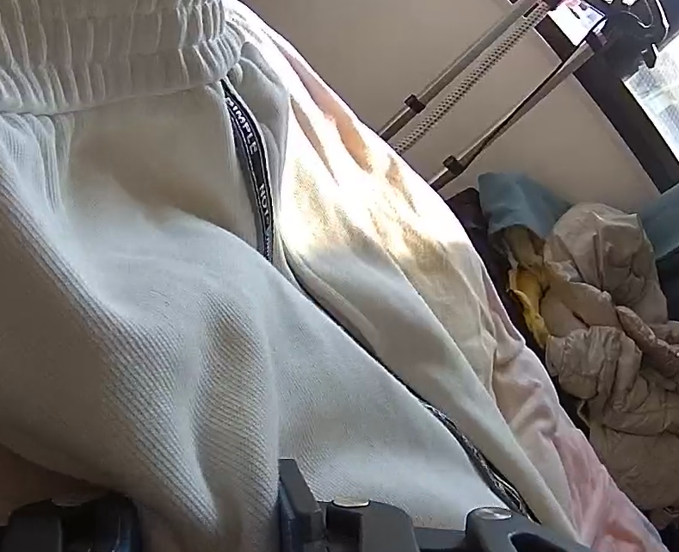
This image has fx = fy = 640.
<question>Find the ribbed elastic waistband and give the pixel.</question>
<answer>[13, 46]</answer>
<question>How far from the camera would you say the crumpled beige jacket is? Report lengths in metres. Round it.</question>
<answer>1.2</answer>
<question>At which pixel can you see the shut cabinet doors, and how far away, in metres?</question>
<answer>Not in this picture.</answer>
